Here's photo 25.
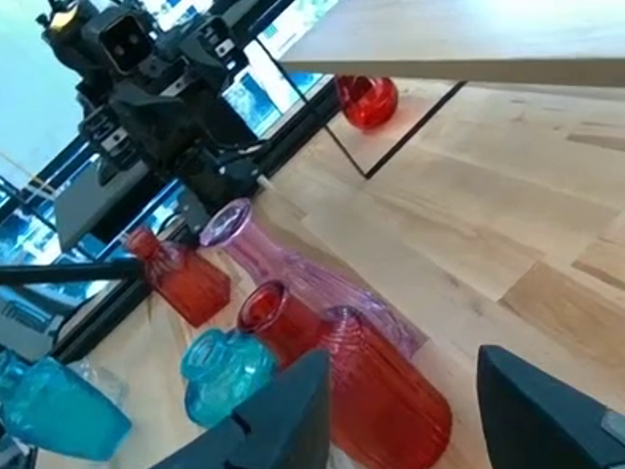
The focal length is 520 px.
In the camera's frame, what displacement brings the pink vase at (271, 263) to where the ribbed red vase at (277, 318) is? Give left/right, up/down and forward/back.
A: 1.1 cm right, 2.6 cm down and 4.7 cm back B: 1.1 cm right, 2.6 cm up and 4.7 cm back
A: 1.1 cm right, 2.6 cm down and 4.7 cm back
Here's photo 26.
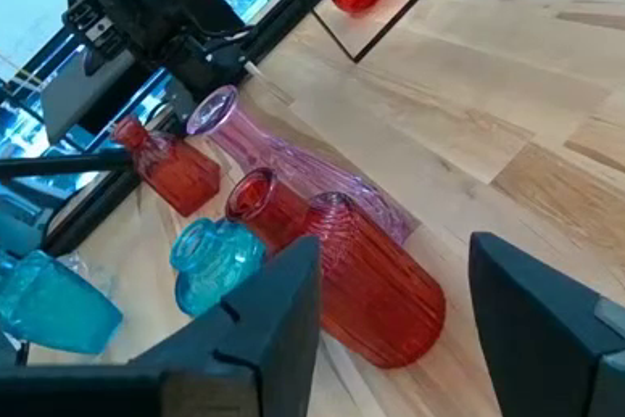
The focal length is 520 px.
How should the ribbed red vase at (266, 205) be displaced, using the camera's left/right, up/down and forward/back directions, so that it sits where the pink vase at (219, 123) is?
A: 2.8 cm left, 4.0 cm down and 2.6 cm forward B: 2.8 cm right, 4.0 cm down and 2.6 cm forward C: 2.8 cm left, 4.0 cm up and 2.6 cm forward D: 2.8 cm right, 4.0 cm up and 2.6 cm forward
C: 2.8 cm left, 4.0 cm up and 2.6 cm forward
